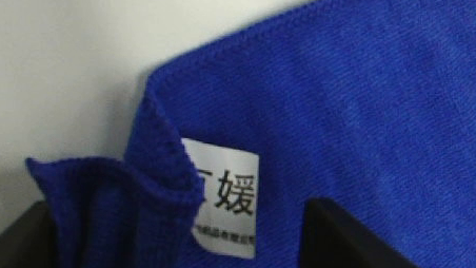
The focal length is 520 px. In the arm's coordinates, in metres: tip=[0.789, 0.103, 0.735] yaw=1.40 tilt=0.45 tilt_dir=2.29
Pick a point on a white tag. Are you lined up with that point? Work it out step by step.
White tag: at (226, 199)
Going straight down, the gripper lands at: (176, 236)
Offset right in the image ~ 0.013 m
Offset up in the image ~ 0.007 m
Image right, in the arm's axes = (cos(yaw), sin(yaw)) = (cos(1.40), sin(1.40)) = (0.170, 0.985)
Image up, in the arm's axes = (-sin(yaw), cos(yaw)) = (-0.985, 0.170)
Move = offset right * image right + offset up * image up = 0.013 * (0.170, 0.985) + 0.007 * (-0.985, 0.170) = (-0.005, 0.014) m
New position = tip + move = (0.789, 0.103) + (-0.005, 0.014) = (0.784, 0.117) m
Length of the move = sqrt((-0.005)**2 + 0.014**2) = 0.015 m
Lined up (within 0.02 m)? 0.015 < 0.02, so yes
